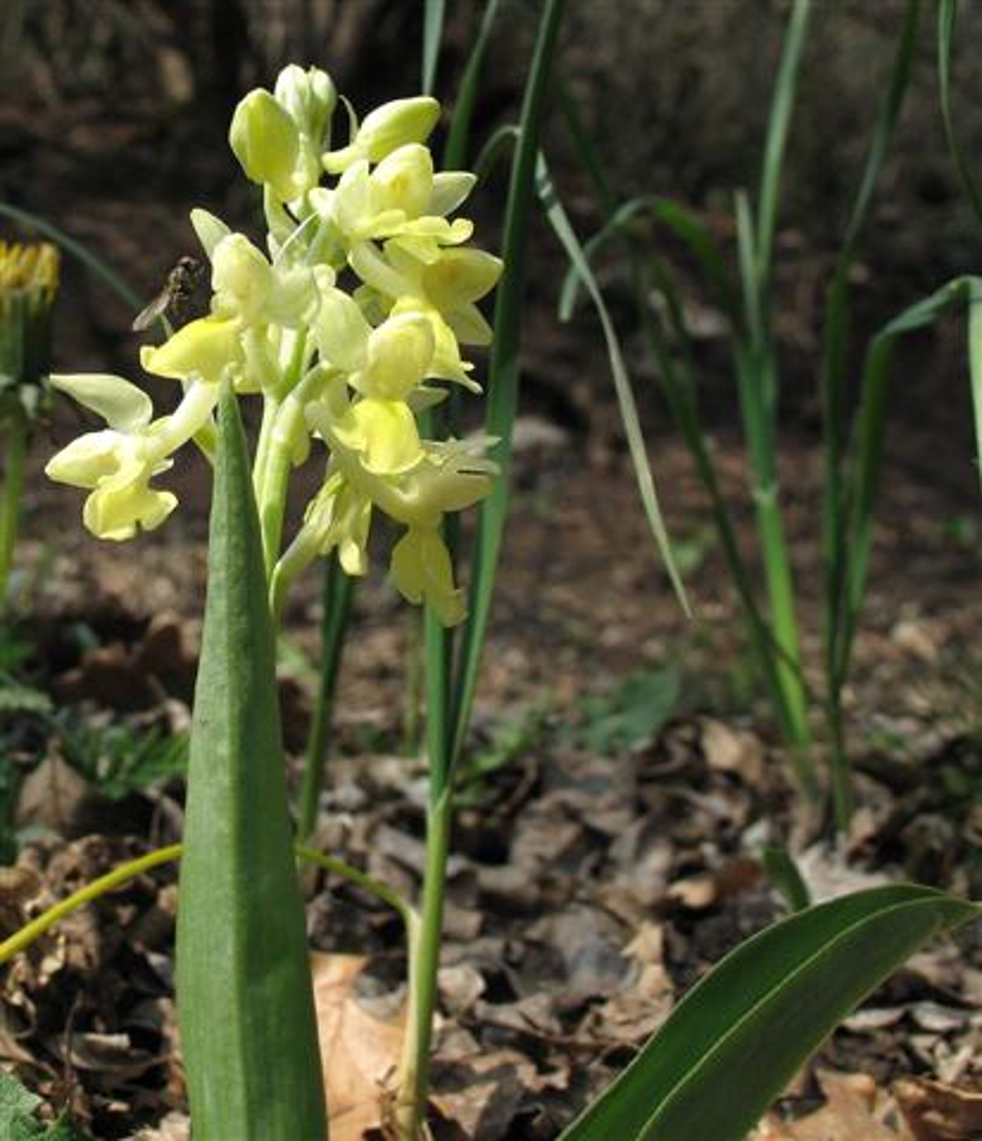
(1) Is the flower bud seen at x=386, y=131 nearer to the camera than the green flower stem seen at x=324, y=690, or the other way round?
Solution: The nearer one is the flower bud.
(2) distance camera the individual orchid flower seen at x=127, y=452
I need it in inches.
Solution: About 11.8 inches.
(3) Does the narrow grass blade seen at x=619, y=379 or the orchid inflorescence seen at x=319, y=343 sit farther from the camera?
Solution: That's the narrow grass blade.
